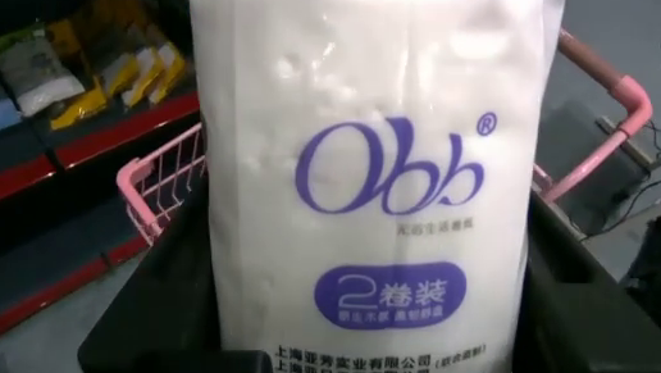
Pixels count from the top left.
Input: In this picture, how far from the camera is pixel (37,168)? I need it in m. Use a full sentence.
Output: The distance from the camera to pixel (37,168) is 0.692 metres.
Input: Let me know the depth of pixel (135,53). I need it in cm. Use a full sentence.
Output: Pixel (135,53) is at a depth of 75.5 centimetres.
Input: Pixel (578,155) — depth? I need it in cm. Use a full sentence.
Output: The distance between the lens and pixel (578,155) is 180.1 centimetres.
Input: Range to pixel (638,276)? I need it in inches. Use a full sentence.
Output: From where the picture was taken, pixel (638,276) is about 55.7 inches away.
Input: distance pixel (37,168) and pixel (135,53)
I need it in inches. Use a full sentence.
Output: The 3D distance between pixel (37,168) and pixel (135,53) comes to 10.2 inches.
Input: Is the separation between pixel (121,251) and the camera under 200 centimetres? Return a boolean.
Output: true
